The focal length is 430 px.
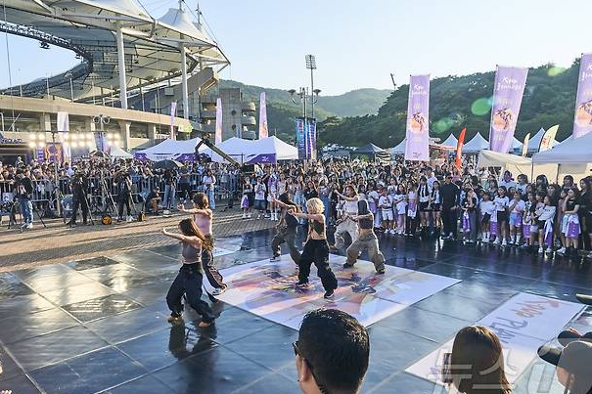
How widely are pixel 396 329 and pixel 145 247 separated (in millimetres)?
7693

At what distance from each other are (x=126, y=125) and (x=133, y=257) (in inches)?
1811

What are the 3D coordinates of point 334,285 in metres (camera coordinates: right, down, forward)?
(0.63, 1.47, 7.04)

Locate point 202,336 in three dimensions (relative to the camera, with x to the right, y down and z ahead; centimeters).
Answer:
(-127, 189, 572)

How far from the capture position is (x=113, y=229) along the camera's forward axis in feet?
46.1

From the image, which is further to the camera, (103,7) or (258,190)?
(103,7)

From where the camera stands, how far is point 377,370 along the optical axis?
4.80m

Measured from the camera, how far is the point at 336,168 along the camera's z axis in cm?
2244

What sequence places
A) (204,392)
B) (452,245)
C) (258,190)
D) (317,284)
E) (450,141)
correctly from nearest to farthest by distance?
(204,392), (317,284), (452,245), (258,190), (450,141)

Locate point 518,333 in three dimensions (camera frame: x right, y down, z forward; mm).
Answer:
(2938, 1814, 5695)

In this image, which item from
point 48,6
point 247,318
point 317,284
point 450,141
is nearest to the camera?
point 247,318

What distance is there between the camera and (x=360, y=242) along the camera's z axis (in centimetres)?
859

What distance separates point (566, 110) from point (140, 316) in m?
52.9

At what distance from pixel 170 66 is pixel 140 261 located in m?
70.0

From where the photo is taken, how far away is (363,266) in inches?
363

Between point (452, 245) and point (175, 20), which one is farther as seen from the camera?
point (175, 20)

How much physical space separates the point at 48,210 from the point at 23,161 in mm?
13089

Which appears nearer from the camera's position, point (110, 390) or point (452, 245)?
point (110, 390)

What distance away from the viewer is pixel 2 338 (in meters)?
5.72

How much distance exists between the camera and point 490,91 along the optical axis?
63.4 metres

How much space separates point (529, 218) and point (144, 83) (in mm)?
78207

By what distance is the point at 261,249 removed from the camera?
1102cm

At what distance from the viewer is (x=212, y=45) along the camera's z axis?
201 feet
